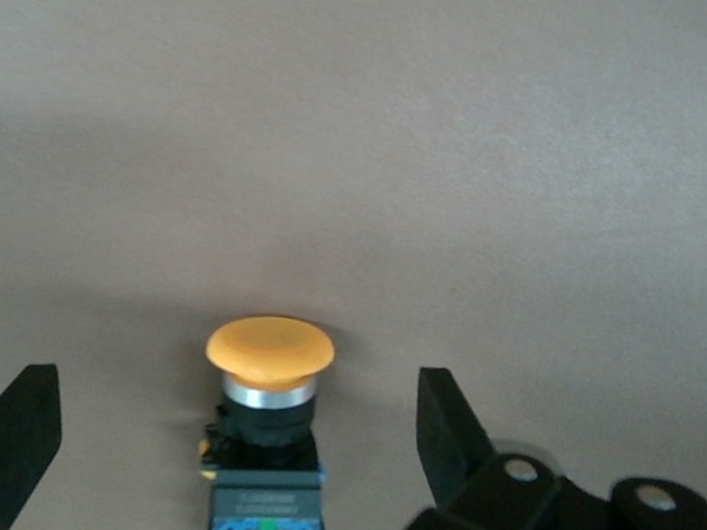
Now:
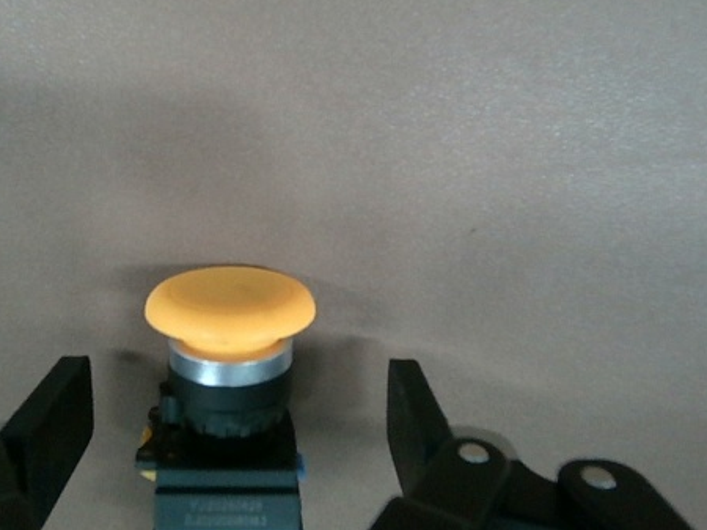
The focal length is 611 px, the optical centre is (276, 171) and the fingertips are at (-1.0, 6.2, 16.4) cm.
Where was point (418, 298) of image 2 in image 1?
[412, 341]
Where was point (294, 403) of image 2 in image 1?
[316, 421]
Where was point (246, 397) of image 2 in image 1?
[283, 417]
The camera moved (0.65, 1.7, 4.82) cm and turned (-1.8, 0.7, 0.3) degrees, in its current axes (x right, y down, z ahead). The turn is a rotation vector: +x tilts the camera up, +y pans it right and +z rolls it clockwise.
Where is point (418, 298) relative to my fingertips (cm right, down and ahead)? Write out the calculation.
In image 1: (412, 341)
Lens distortion: small
Corrected for the turn = (412, 341) rotated by (1.8, -0.7, -0.3) degrees = (404, 319)
Parallax in y = 319 − 298 = 21 px
Pixels from centre = 319 − 171 = 148 px
Depth = (focal length × move down − pixels from centre × move ahead) / parallax = (611 × 1.7 − 148 × 4.82) / 21 = (1038.7 − 713.36) / 21 = 325.34 / 21 = 15.5 cm
Right of the camera = (x − centre x) × depth / focal length = (418 − 276) × 15.5 / 611 = 3.6 cm
Down from the camera = (y − centre y) × depth / focal length = (298 − 171) × 15.5 / 611 = 3.2 cm
From the fingertips = (right, down, depth) − fingertips = (3.6, 3.2, 15.5) − (-1.0, 6.2, 16.4) = (4.6, -3.0, -0.9) cm
Would the fingertips close on that exact spot? no
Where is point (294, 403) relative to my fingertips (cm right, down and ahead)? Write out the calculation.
In image 1: (316, 421)
Lens distortion: small
Corrected for the turn = (316, 421) rotated by (1.8, -0.7, -0.3) degrees = (309, 399)
Parallax in x = 309 − 294 = 15 px
Pixels from centre = 309 − 276 = 33 px
Depth = (focal length × move right − pixels from centre × move ahead) / parallax = (611 × 0.65 − 33 × 4.82) / 15 = (397.15 − 159.06) / 15 = 238.09 / 15 = 15.9 cm
Right of the camera = (x − centre x) × depth / focal length = (294 − 276) × 15.9 / 611 = 0.5 cm
Down from the camera = (y − centre y) × depth / focal length = (403 − 171) × 15.9 / 611 = 6.0 cm
From the fingertips = (right, down, depth) − fingertips = (0.5, 6.0, 15.9) − (-1.0, 6.2, 16.4) = (1.5, -0.2, -0.5) cm
Would the fingertips close on that exact spot? yes
